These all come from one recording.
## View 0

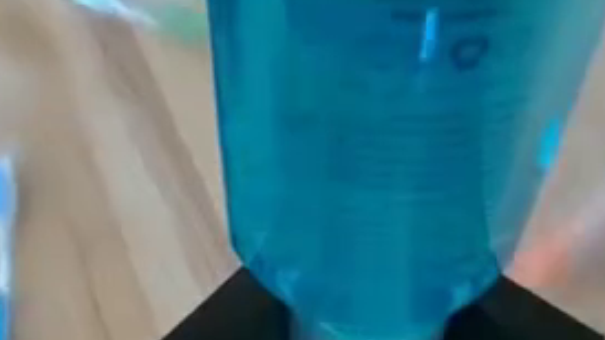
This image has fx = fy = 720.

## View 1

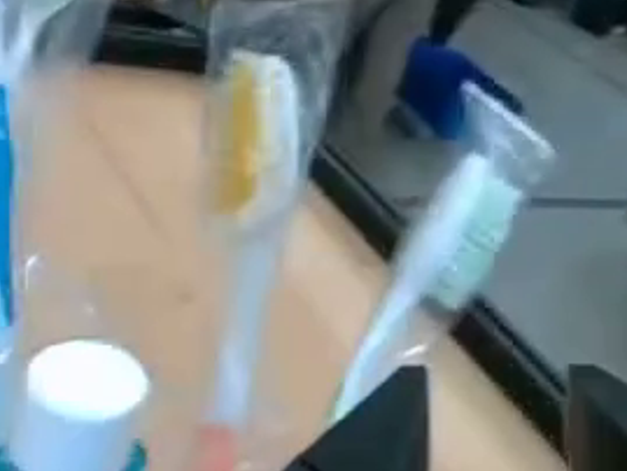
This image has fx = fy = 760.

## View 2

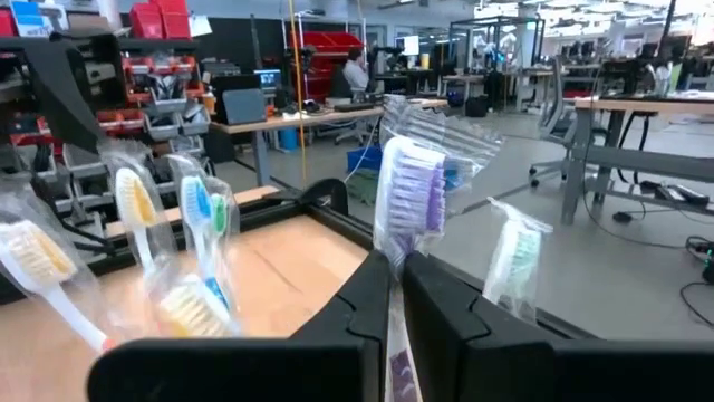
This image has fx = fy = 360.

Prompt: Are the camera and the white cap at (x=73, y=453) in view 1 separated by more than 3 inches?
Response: Yes.

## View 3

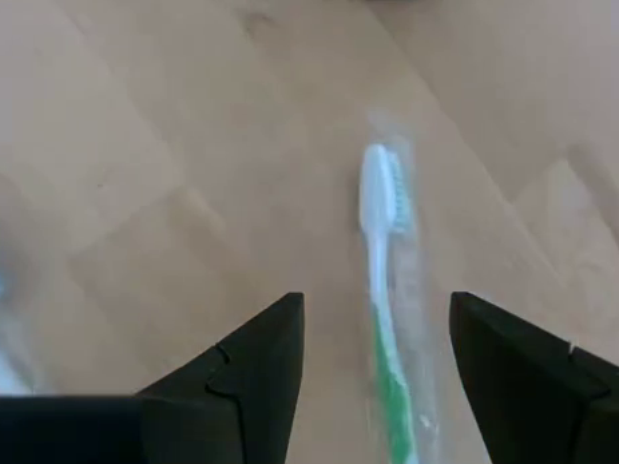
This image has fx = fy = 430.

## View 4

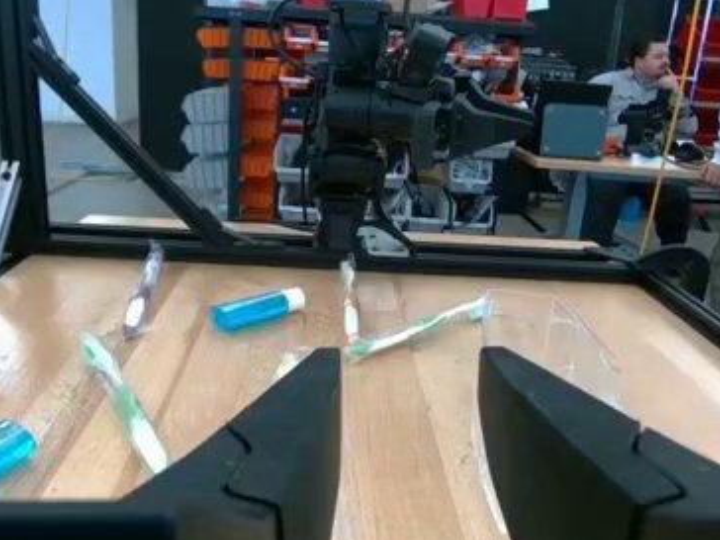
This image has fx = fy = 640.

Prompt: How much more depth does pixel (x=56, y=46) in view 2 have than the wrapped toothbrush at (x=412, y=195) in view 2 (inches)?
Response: 4.4 inches farther.

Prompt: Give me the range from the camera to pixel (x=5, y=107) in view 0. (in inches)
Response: I'd say 14.9 inches.

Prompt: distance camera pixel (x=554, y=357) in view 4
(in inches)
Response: About 22.7 inches.

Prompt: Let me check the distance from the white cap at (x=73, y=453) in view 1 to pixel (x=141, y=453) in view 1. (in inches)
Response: I get 0.6 inches.

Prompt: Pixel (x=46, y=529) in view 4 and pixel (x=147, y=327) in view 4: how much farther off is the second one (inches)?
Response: About 21.1 inches.

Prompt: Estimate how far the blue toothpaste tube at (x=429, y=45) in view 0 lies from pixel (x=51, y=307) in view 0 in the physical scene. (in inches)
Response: Straight line: 11.6 inches.

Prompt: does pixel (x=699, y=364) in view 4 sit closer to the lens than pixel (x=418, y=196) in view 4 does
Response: Yes.

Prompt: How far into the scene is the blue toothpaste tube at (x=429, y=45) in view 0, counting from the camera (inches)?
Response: The depth is 2.2 inches.

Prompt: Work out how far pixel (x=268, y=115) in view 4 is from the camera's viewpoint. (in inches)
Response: Close to 108.1 inches.

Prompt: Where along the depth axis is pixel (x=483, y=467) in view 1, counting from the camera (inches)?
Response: Maybe 12.1 inches.

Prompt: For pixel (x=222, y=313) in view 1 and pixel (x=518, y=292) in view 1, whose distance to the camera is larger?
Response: Farther: pixel (x=518, y=292) in view 1

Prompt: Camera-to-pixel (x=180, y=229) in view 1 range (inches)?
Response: About 15.2 inches.

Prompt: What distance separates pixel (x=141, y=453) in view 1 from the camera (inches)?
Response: Maybe 6.3 inches.

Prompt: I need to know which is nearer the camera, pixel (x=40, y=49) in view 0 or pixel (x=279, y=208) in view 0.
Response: The nearer one is pixel (x=279, y=208) in view 0.

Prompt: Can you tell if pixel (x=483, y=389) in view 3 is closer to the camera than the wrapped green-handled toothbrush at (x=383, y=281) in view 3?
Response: Yes.

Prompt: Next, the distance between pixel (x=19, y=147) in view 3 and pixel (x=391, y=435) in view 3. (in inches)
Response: Best guess: 6.2 inches.

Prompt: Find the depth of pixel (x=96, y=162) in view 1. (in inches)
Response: It's roughly 16.2 inches from the lens.

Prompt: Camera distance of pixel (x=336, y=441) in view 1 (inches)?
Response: Somewhere near 3.1 inches.

